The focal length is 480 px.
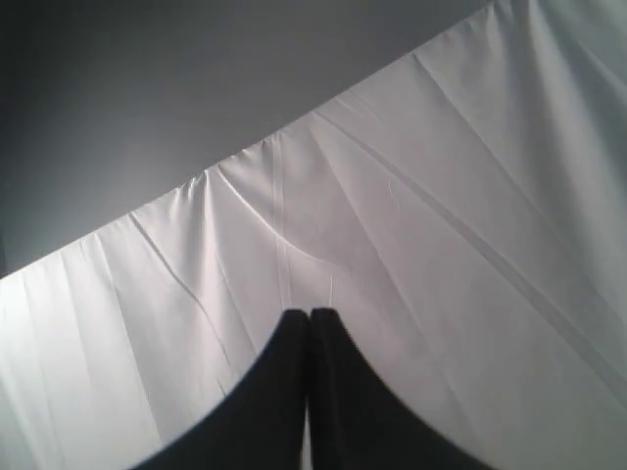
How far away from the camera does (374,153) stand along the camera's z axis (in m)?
0.887

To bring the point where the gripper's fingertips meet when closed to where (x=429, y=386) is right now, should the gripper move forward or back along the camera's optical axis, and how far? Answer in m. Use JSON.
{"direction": "forward", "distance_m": 0.667}

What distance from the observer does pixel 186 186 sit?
0.992 m

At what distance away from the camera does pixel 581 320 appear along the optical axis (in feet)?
2.430

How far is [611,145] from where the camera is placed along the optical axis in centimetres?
76.3

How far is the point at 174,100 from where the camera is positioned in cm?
114.5

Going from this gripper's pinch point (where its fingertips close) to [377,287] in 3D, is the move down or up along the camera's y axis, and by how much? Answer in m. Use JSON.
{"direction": "down", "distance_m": 0.096}

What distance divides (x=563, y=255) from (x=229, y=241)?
0.584 meters

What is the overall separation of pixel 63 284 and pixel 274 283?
0.488m

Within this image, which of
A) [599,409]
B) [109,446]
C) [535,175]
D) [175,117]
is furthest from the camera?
[175,117]

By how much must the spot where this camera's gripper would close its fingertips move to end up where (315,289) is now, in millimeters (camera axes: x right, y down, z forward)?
(8, 105, 753)

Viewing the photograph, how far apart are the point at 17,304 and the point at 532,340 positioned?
3.417 ft

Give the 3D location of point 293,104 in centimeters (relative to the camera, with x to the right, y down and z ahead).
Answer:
(-4.0, -23.5, 103.0)

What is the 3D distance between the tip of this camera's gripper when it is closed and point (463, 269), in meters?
0.733

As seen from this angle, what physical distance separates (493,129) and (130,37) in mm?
912

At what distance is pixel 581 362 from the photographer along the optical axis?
2.393 feet

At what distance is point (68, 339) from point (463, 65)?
37.53 inches

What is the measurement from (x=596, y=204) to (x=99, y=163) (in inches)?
41.62

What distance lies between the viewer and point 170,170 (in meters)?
1.104

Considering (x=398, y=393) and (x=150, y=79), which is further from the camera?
(x=150, y=79)

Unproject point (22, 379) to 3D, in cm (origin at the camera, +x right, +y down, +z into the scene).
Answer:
(-61.7, 35.2, 103.7)

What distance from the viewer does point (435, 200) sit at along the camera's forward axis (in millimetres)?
840

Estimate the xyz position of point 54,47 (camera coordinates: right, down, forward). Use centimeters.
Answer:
(-68.5, -44.3, 129.6)

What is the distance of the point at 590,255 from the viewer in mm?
754

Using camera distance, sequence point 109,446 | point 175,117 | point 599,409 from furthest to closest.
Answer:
1. point 175,117
2. point 109,446
3. point 599,409

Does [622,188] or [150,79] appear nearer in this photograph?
[622,188]

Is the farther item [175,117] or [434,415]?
[175,117]
